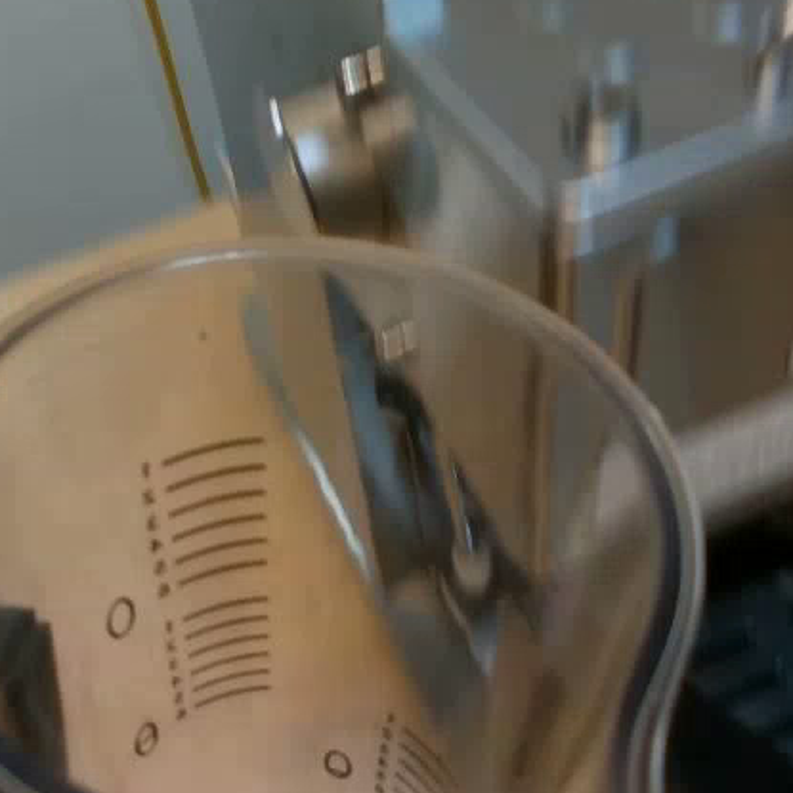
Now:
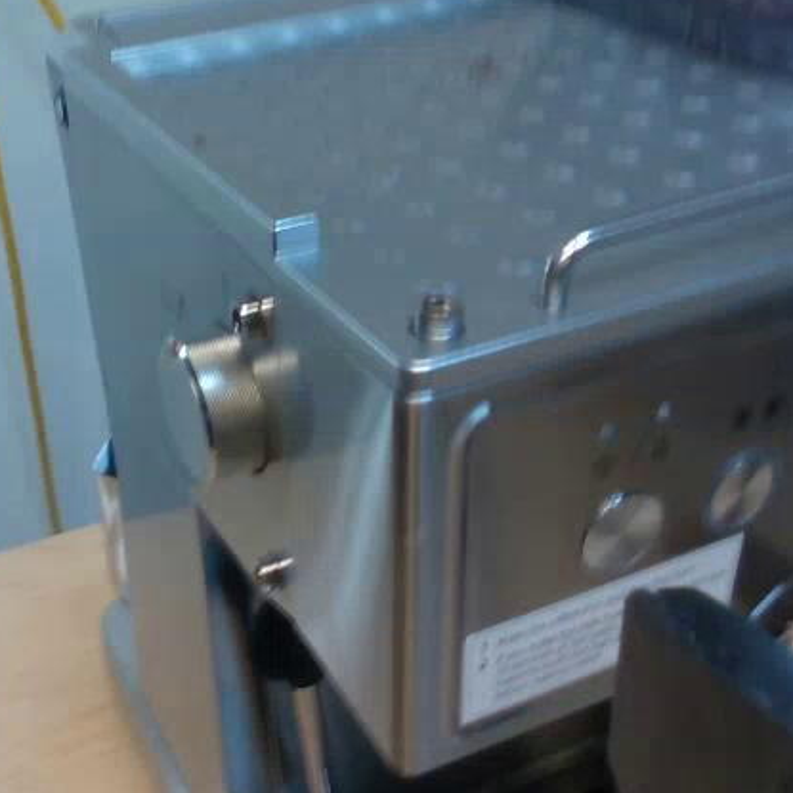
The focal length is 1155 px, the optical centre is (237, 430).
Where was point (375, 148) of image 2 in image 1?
out of view
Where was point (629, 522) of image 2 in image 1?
out of view
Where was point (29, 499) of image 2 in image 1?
[166, 140]
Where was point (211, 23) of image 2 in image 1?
out of view
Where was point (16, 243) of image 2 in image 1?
out of view
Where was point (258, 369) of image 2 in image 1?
[365, 126]
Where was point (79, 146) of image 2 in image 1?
out of view
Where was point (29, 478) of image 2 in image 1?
[163, 118]
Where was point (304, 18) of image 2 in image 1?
out of view
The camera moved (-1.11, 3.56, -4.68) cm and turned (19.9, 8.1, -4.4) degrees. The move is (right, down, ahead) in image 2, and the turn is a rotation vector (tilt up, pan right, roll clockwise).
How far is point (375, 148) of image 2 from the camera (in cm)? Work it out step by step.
In image 1: out of view, so can't triangulate
Depth by eye ≈ 27.7 cm
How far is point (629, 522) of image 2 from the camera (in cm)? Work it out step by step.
In image 1: out of view, so can't triangulate
Depth by eye ≈ 22.9 cm
